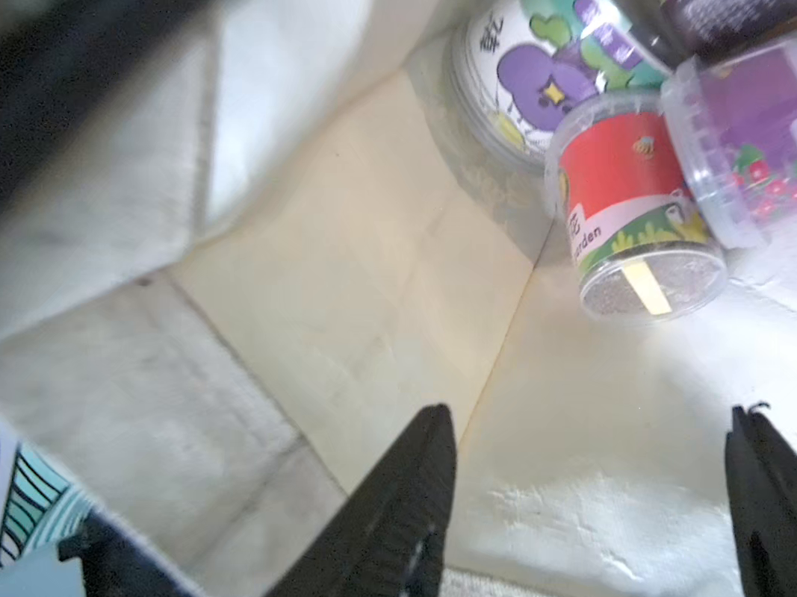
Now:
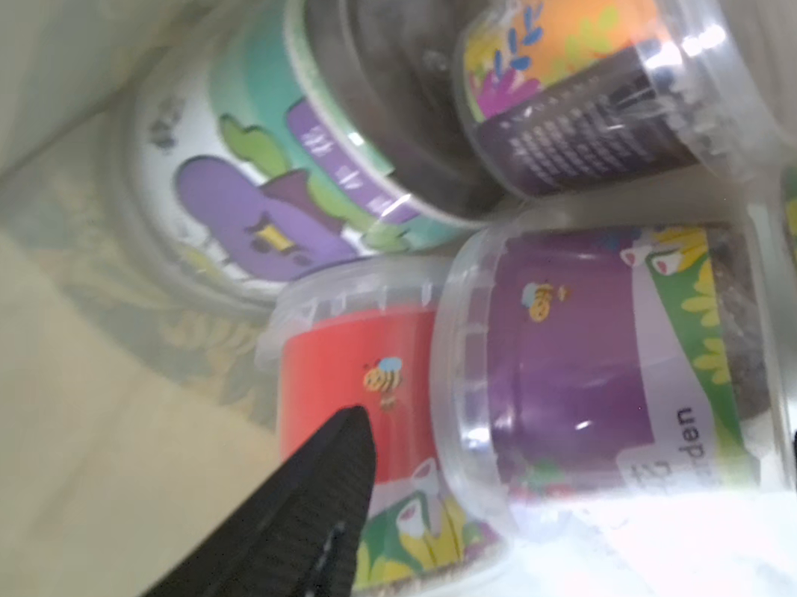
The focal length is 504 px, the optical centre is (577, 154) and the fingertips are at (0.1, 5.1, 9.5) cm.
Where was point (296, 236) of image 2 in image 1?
[567, 89]
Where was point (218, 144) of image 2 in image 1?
[529, 34]
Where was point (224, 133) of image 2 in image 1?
[532, 26]
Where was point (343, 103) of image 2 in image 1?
out of view
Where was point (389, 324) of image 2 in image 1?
[641, 119]
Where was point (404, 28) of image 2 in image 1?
out of view
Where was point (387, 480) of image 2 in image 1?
[656, 194]
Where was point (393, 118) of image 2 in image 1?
[625, 4]
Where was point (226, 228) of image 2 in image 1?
[525, 92]
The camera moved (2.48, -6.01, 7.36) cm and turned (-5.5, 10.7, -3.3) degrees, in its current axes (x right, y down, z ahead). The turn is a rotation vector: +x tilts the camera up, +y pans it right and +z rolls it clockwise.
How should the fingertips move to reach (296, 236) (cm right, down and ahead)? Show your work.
In image 1: (567, 89)
Lens distortion: small
Corrected for the turn = (567, 89) rotated by (5.5, -10.7, 3.3) degrees = (476, 34)
Disparity in y = 34 − 236 = -202 px
Pixels from centre = 34 − 154 = -120 px
Depth = (focal length × move down − pixels from centre × move ahead) ÷ disparity = (504 × (-6.01) − (-120) × 7.36) ÷ (-202) = (-3029.04 − (-883.2)) ÷ (-202) = -2145.84 ÷ (-202) = 10.6 cm
Right of the camera = (x − centre x) × depth ÷ focal length = (296 − 577) × 10.6 ÷ 504 = -5.9 cm
Down from the camera = (y − centre y) × depth ÷ focal length = (236 − 154) × 10.6 ÷ 504 = 1.7 cm
From the fingertips = (right, down, depth) − fingertips = (-5.9, 1.7, 10.6) − (0.1, 5.1, 9.5) = (-6.0, -3.4, 1.1) cm
If I closed now, would that point be between the fingertips? no
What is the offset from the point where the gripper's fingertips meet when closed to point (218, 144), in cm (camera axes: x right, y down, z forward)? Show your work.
In image 1: (529, 34)
Lens distortion: small
Corrected for the turn = (529, 34) rotated by (5.5, -10.7, 3.3) degrees = (437, -30)
Disparity in x = 437 − 218 = 219 px
Pixels from centre = 437 − 577 = -140 px
Depth = (focal length × move right − pixels from centre × move ahead) ÷ disparity = (504 × 2.48 − (-140) × 7.36) ÷ 219 = (1249.92 − (-1030.4)) ÷ 219 = 2280.32 ÷ 219 = 10.4 cm
Right of the camera = (x − centre x) × depth ÷ focal length = (218 − 577) × 10.4 ÷ 504 = -7.4 cm
Down from the camera = (y − centre y) × depth ÷ focal length = (144 − 154) × 10.4 ÷ 504 = -0.2 cm
From the fingertips = (right, down, depth) − fingertips = (-7.4, -0.2, 10.4) − (0.1, 5.1, 9.5) = (-7.5, -5.3, 0.9) cm
If I closed now, would that point be between the fingertips? no
